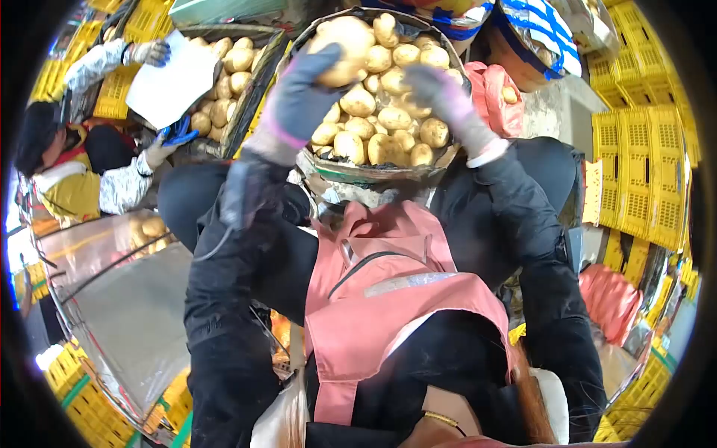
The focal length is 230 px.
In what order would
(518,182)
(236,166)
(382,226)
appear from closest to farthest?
(236,166) < (518,182) < (382,226)

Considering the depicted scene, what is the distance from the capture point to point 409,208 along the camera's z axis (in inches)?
22.83

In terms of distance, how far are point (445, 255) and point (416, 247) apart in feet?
0.198

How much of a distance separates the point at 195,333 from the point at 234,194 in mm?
174

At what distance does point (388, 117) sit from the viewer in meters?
0.526

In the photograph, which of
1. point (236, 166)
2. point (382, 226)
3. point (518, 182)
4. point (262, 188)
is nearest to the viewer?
point (236, 166)

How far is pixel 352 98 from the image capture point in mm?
510

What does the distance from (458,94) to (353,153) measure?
0.268 metres

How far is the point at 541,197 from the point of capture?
0.259 meters

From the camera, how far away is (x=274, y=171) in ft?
0.762

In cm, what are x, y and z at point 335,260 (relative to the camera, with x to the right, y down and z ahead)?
(-4.6, 7.7, 43.4)

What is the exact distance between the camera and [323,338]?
228mm

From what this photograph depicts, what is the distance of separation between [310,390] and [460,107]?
14.97 inches

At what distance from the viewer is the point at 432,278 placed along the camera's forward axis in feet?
0.939

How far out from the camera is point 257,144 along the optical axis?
0.717 ft

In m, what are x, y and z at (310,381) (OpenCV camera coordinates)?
(-0.046, 0.154, 0.176)

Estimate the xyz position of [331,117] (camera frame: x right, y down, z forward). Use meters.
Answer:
(-0.069, -0.255, 0.531)

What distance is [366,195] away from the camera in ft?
2.495

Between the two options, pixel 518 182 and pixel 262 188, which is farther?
pixel 518 182

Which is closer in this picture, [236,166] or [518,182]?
[236,166]

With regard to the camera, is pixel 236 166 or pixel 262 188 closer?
pixel 236 166

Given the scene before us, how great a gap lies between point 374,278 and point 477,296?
0.195 m

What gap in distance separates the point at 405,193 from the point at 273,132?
0.582 metres
